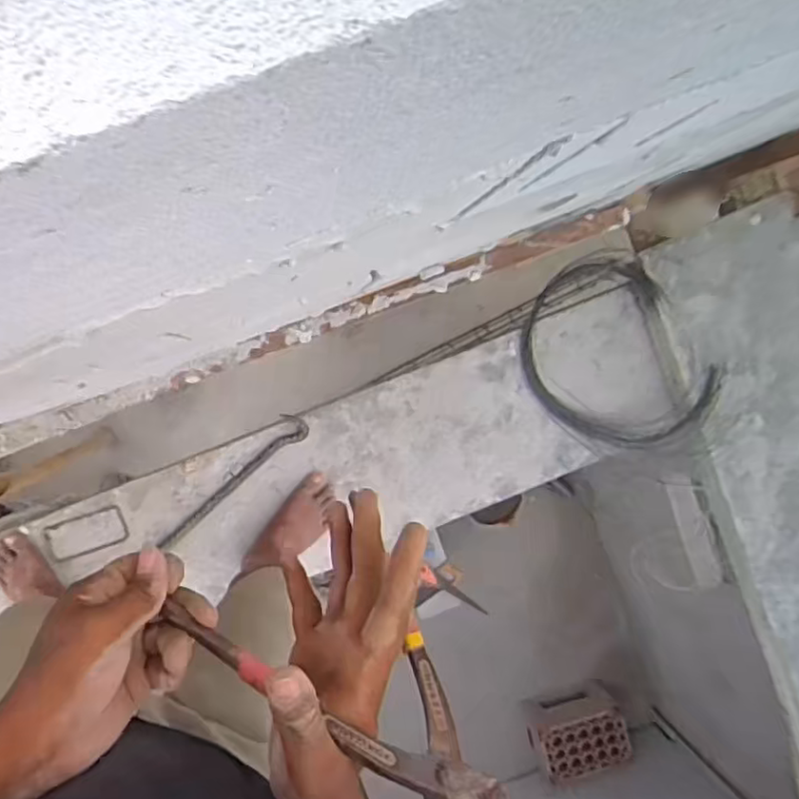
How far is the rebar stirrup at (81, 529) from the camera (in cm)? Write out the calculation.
Edge pixels: (46, 547), (125, 520)
True size ≈ 15.5 cm
Size in the image = sqrt((125 - 46)^2 + (547 - 520)^2) = 83 px
Focal length ≈ 650 px
Depth = focal length * true size / size in the image = 650 * 15.5 / 83 = 121.4 cm
